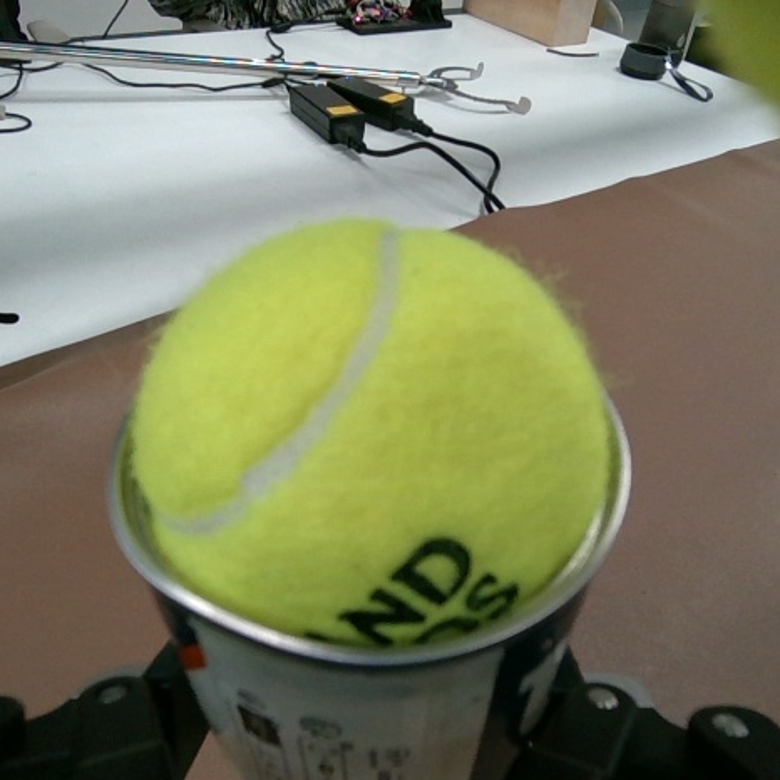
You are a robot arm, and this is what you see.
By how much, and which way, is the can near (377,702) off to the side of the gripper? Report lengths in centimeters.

0.5 cm to the right

